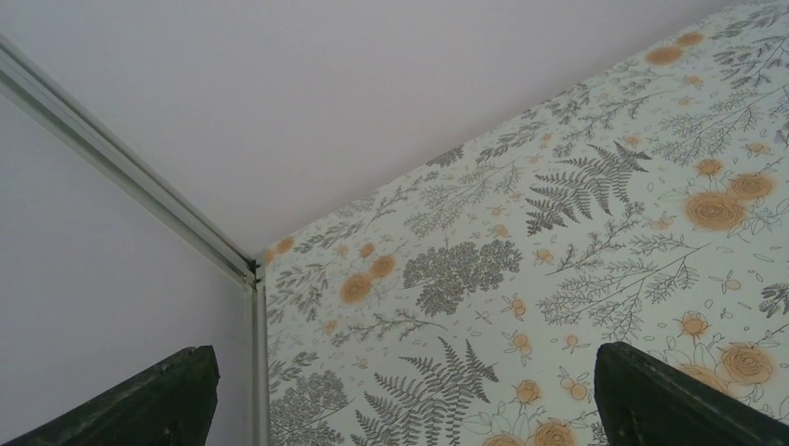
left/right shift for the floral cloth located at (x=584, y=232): Right: 183 millimeters.
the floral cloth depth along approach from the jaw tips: 290 millimeters.
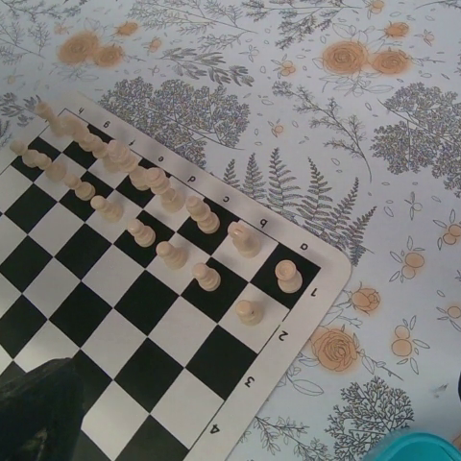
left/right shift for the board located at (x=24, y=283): Left: 207 millimeters.
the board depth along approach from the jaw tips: 205 millimeters.
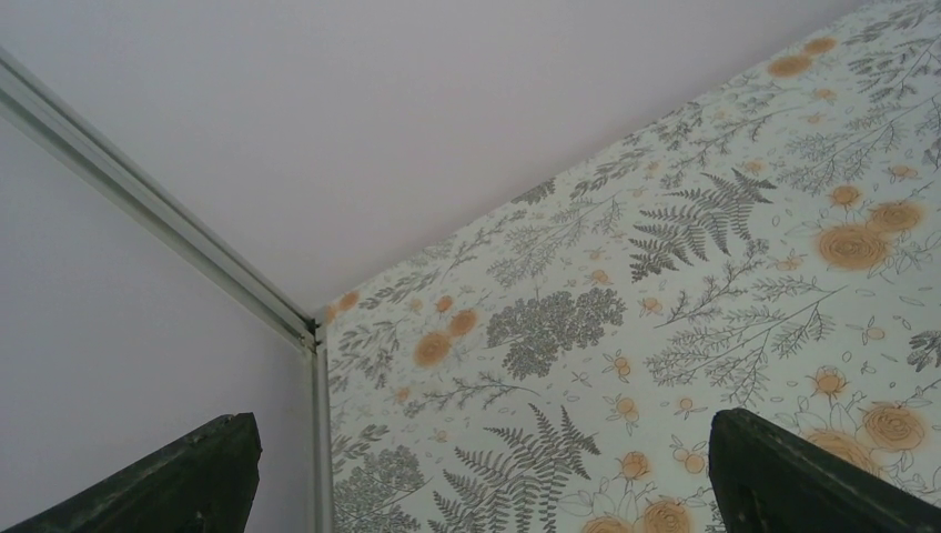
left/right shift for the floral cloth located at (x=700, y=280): Right: 186 millimeters.
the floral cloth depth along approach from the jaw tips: 291 millimeters.
